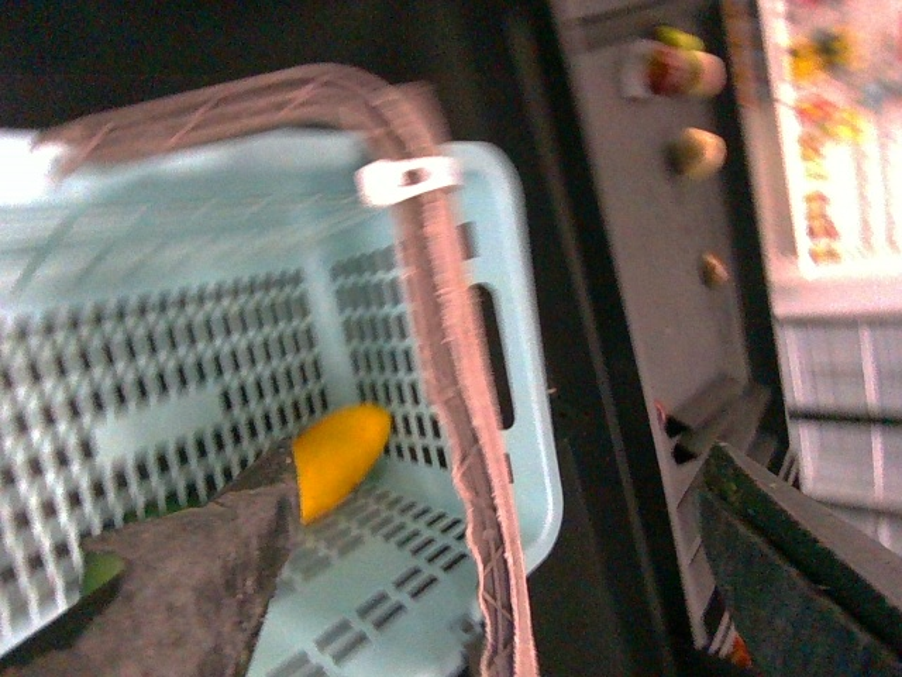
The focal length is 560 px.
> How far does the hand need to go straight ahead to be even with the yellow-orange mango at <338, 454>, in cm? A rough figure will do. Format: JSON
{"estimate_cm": 24}
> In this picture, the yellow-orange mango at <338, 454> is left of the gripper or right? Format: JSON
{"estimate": "left"}
